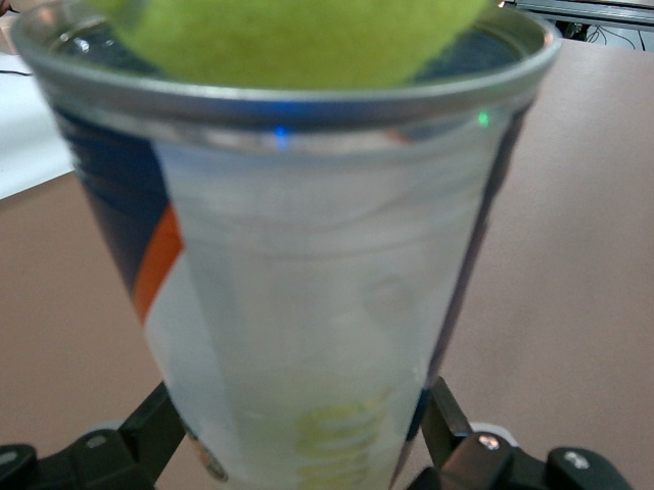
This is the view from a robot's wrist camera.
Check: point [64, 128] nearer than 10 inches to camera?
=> yes
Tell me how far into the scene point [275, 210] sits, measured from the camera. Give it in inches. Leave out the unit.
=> 4.2
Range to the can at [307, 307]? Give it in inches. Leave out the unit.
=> 4.1
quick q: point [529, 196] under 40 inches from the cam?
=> yes
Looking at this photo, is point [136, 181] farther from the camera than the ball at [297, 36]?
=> no
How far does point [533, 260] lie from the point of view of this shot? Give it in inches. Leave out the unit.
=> 13.1
